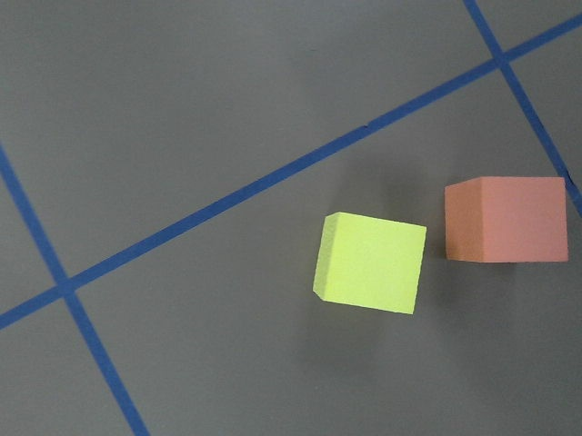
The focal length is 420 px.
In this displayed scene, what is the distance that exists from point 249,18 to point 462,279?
0.28 m

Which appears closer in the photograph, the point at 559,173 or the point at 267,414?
the point at 267,414

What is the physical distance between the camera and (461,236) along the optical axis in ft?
1.05

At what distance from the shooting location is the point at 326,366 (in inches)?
13.23

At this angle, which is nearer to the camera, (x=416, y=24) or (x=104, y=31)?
(x=104, y=31)

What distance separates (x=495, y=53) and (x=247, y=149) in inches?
8.98

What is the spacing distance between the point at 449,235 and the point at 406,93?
0.12 m

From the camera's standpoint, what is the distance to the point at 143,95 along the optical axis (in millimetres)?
334

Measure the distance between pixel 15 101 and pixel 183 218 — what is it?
6.22 inches

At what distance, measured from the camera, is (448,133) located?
0.35 m

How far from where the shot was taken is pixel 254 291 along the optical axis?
13.15 inches

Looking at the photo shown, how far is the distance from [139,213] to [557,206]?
1.003ft

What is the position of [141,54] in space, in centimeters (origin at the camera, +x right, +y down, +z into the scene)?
(-11.9, -13.2, 33.6)

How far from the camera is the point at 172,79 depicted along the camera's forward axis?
0.34 meters

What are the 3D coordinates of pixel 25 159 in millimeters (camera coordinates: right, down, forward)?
(-204, -47, 324)

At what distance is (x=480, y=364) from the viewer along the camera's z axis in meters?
0.35

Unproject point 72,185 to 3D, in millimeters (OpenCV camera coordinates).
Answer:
(-169, -26, 326)

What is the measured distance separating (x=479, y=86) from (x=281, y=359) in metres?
0.28

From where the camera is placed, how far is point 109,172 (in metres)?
0.33

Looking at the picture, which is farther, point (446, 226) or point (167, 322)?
point (446, 226)

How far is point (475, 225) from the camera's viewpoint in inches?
11.81
